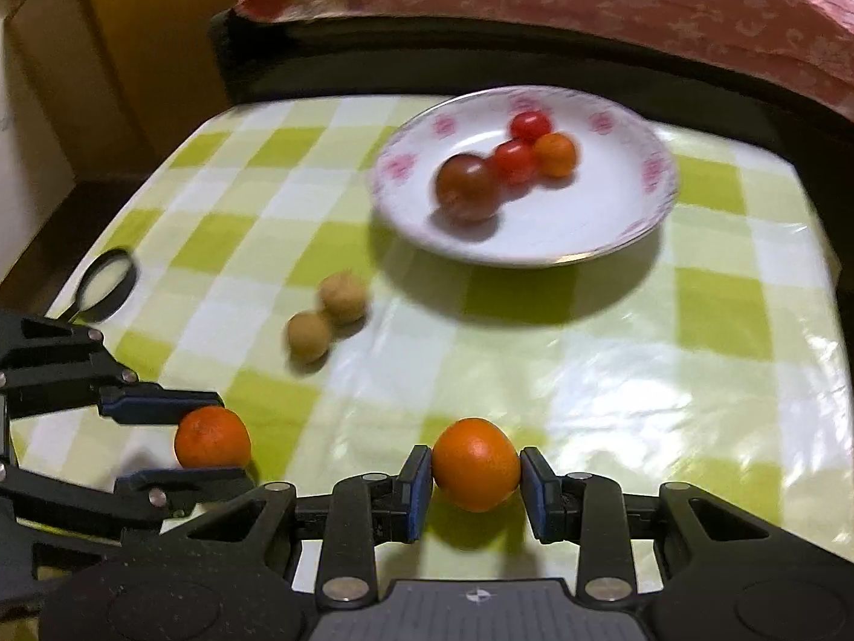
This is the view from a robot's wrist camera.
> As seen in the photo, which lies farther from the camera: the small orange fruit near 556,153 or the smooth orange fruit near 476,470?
small orange fruit
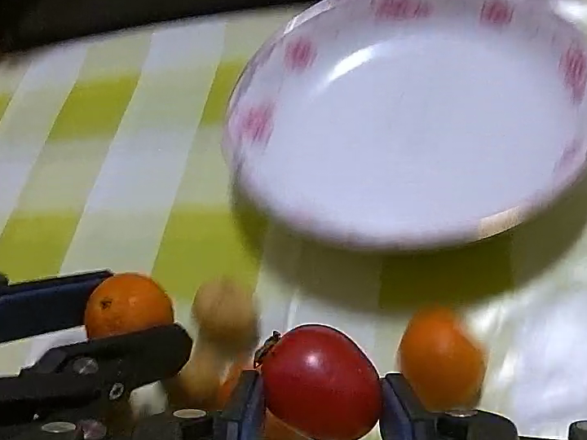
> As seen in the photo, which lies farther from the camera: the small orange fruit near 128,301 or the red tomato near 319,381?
small orange fruit
